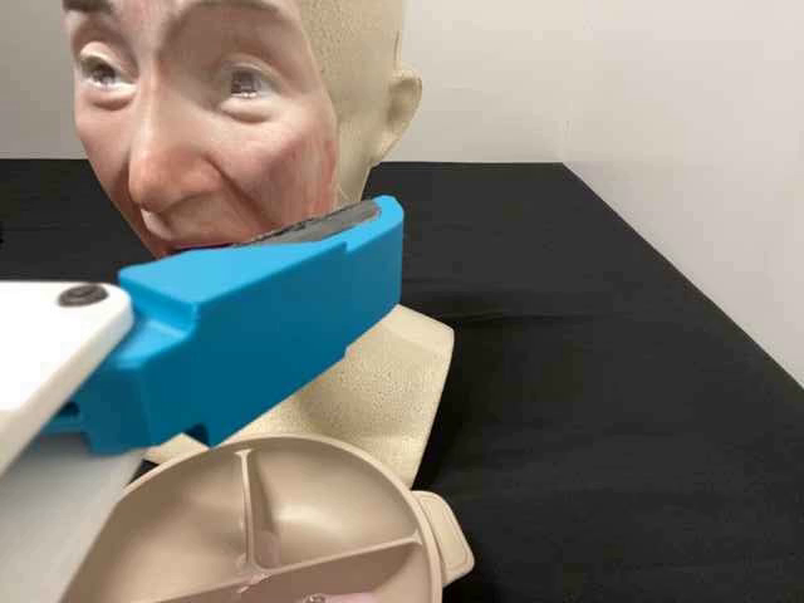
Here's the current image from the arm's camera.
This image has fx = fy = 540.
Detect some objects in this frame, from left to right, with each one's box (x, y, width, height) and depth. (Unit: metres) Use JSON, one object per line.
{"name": "beige divided plate", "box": [64, 436, 410, 167], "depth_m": 0.314}
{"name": "mannequin head", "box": [64, 0, 357, 256], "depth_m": 0.209}

